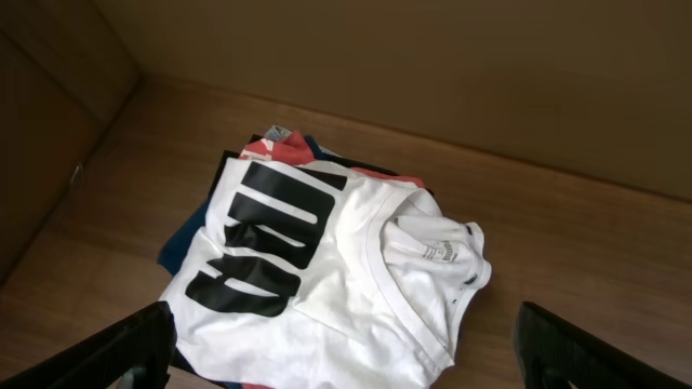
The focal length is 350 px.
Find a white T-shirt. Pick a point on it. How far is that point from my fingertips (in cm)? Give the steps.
Where the fingertips would meet: pixel (343, 320), depth ≈ 9.5 cm
White T-shirt: pixel (328, 281), depth ≈ 27.9 cm
Ahead = object depth - fingertip depth = 27.9 - 9.5 = 18.4 cm
Right of the fingertips ≈ -1.4 cm
Down from the fingertips ≈ 3.4 cm
Total distance = √(ahead² + right² + down²) = √(18.4² + (-1.4)² + 3.4²) = 18.8 cm
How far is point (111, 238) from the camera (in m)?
0.46
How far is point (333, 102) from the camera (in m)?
0.50
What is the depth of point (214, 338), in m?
0.27
